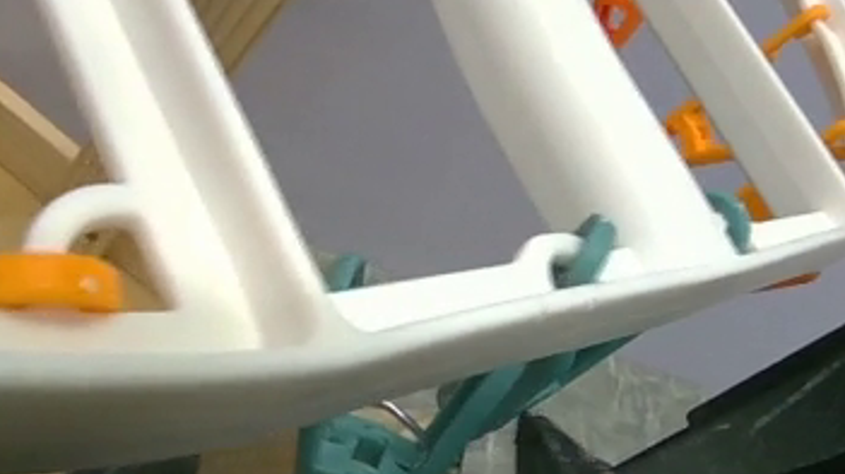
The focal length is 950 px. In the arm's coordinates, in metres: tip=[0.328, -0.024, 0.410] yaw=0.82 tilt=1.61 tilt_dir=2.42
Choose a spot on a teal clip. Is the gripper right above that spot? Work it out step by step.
Teal clip: pixel (357, 467)
Spot straight below the gripper: (356, 430)
Error right in the picture: about 0.002 m
Error up in the picture: about -0.005 m
Picture right, in the arm's axes = (cos(yaw), sin(yaw)) = (cos(0.82), sin(0.82)) = (0.682, 0.731)
Picture up, in the arm's axes = (-sin(yaw), cos(yaw)) = (-0.731, 0.682)
Move = error right * picture right + error up * picture up = 0.002 * (0.682, 0.731) + (-0.005) * (-0.731, 0.682) = (0.005, -0.002) m
Target = tip + move = (0.328, -0.024) + (0.005, -0.002) = (0.333, -0.026) m
Distance to move = sqrt(0.005^2 + (-0.002)^2) = 0.005 m
Lined up (within 0.02 m)? 0.005 < 0.02, so yes
